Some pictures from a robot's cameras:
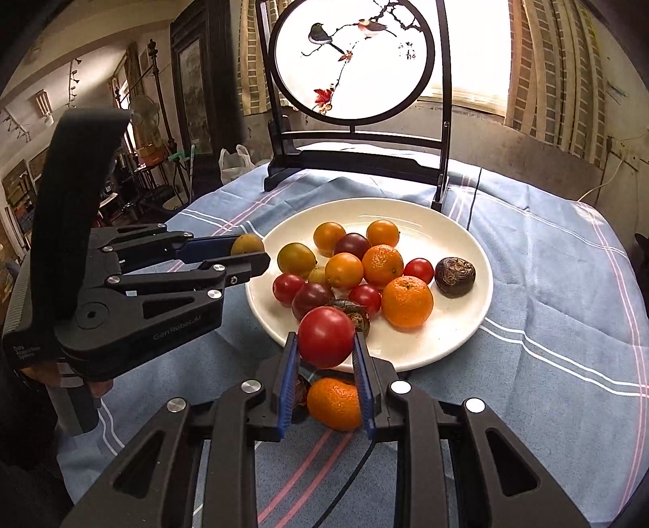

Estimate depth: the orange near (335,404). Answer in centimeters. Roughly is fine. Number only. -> 15
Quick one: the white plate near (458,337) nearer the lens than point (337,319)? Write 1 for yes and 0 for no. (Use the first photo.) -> 0
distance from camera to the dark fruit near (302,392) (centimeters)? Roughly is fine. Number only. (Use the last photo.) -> 17
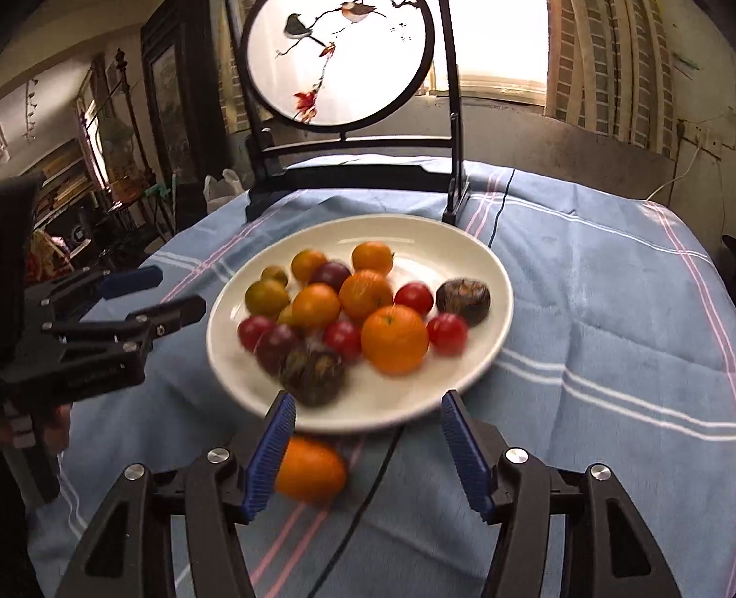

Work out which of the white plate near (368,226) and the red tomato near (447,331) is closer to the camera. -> red tomato
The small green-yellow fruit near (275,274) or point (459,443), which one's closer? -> point (459,443)
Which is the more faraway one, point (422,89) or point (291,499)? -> point (422,89)
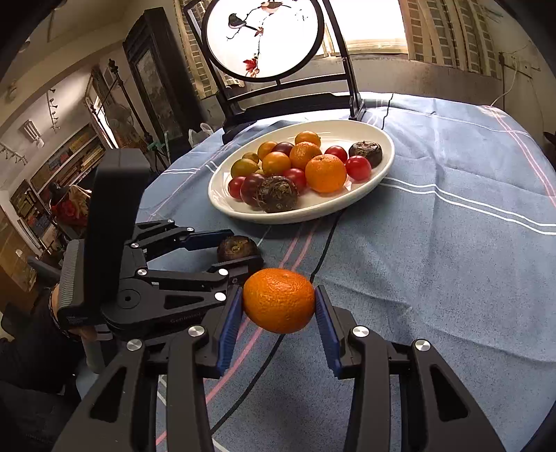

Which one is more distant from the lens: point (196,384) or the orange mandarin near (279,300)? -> orange mandarin near (279,300)
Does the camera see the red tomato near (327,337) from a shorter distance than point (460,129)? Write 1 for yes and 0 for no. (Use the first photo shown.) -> 1
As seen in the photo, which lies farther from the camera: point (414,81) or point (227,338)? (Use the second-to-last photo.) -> point (414,81)
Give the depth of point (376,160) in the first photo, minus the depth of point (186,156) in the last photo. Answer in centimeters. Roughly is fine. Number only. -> -12
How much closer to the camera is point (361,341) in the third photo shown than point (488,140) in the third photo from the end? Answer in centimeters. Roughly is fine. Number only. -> 67
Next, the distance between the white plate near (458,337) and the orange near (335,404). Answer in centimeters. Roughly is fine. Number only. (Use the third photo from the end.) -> 10
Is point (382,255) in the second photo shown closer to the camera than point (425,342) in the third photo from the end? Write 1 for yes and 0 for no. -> 0
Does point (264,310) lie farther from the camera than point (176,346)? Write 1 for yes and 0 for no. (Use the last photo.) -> 1
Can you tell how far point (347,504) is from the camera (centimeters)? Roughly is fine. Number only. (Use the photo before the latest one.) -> 15
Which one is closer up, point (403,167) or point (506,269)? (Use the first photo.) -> point (506,269)
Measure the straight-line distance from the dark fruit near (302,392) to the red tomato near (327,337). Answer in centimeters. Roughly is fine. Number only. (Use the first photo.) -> 8
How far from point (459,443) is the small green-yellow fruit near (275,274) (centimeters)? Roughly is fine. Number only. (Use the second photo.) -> 23
